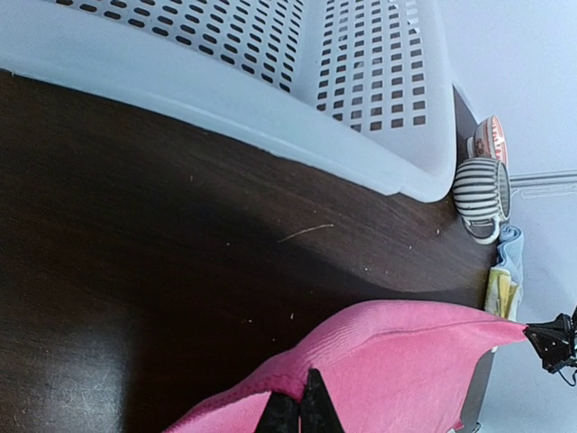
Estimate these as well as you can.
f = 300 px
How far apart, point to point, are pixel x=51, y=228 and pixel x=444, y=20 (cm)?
52.4

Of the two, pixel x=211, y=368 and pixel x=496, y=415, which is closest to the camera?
pixel x=211, y=368

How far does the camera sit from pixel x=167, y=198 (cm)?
15.5

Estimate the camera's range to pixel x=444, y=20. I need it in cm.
35.2

